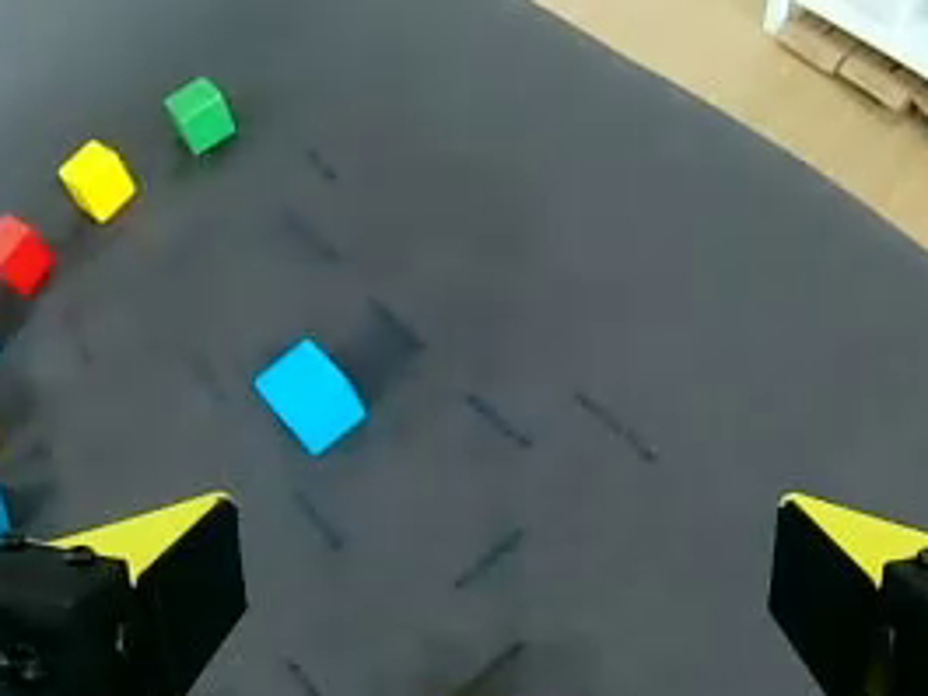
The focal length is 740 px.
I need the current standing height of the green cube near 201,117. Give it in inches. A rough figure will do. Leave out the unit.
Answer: 1
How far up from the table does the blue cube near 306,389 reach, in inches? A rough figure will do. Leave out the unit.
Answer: 1
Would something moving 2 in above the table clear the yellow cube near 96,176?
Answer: Yes.
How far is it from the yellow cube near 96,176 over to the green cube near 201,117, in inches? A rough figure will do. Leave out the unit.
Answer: 3
